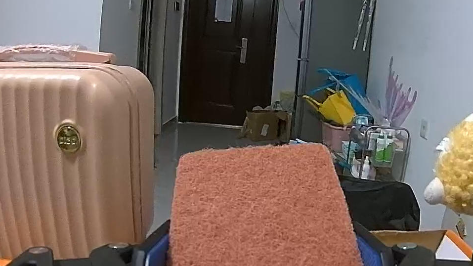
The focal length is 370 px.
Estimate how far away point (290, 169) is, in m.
0.149
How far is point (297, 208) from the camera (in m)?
0.133
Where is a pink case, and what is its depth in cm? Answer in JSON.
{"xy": [31, 153], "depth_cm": 29.9}
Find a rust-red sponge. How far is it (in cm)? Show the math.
Location: (262, 236)
Edges: (170, 240), (355, 242)
Size in pixels = √((355 − 170)² + (242 − 240)²) = 185 px
Actual size ≈ 6.5 cm
Depth = focal length × actual size ÷ size in pixels = 370 × 6.5 ÷ 185 = 13.0 cm
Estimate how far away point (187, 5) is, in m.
4.349
